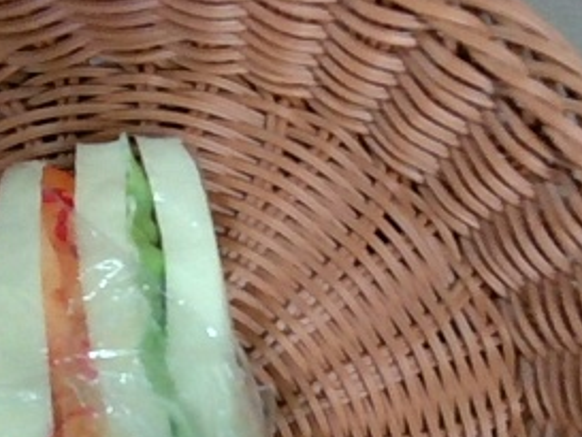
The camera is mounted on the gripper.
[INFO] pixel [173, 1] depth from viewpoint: 19 cm
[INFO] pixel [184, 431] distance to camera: 14 cm
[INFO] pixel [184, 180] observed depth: 18 cm
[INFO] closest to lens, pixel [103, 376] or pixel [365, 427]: pixel [103, 376]
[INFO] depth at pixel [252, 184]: 21 cm
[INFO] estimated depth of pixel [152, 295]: 16 cm
